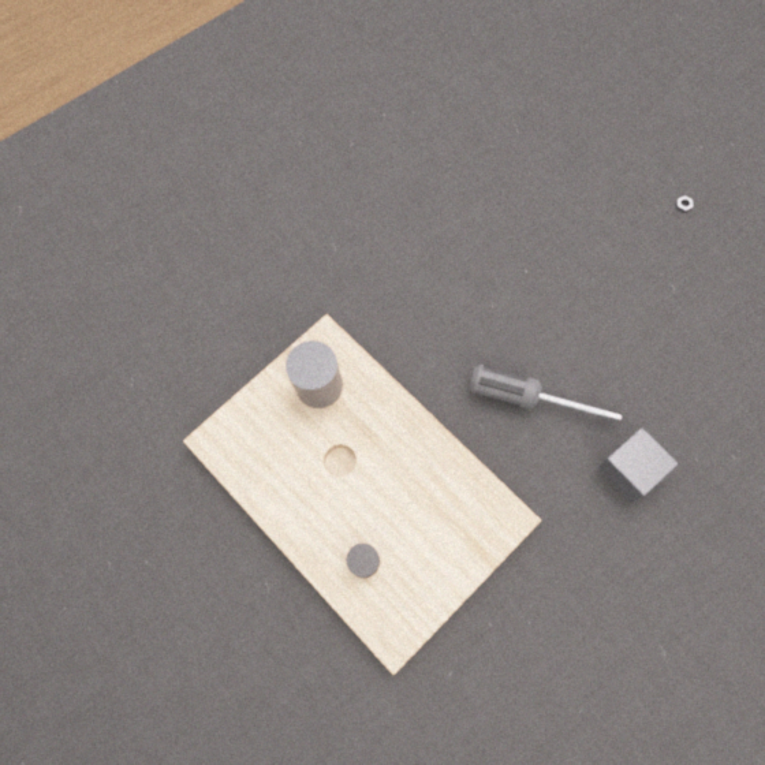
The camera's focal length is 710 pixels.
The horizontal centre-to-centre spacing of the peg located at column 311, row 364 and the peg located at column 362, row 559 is 0.114 meters.
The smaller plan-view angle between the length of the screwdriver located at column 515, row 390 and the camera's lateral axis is 17°.
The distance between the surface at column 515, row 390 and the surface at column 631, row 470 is 0.083 meters.
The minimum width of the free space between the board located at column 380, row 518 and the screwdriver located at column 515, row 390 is 0.030 meters.
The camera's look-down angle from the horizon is 71°.
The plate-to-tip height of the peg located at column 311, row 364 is 0.040 meters.
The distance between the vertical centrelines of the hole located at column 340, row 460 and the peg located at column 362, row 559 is 0.063 meters.
